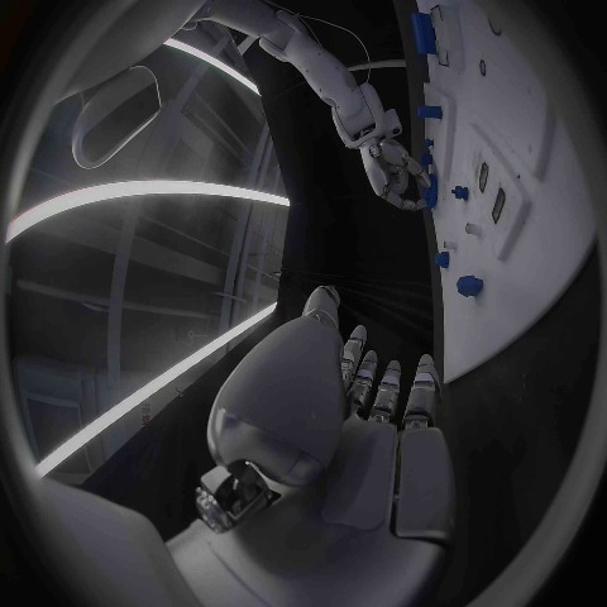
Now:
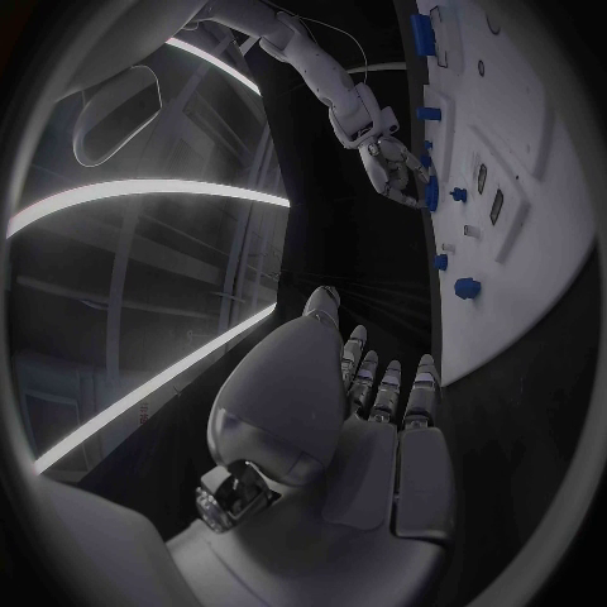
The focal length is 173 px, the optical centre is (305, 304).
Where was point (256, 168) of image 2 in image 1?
[255, 168]
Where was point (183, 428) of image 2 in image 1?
[186, 428]
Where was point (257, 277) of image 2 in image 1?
[257, 277]
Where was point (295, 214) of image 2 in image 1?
[295, 213]
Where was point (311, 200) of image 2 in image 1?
[311, 199]
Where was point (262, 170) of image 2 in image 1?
[261, 169]
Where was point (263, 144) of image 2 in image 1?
[262, 144]
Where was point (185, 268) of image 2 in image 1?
[185, 269]
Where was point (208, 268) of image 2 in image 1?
[208, 268]
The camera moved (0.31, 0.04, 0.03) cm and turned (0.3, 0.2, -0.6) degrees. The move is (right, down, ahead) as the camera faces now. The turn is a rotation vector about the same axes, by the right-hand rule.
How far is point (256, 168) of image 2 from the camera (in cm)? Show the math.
In image 1: (255, 168)
Lens distortion: too large to triangulate
Estimated depth ≈ 270.6 cm
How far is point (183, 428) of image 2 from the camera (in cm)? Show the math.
In image 1: (186, 428)
Lens distortion: too large to triangulate
Estimated depth ≈ 62.5 cm
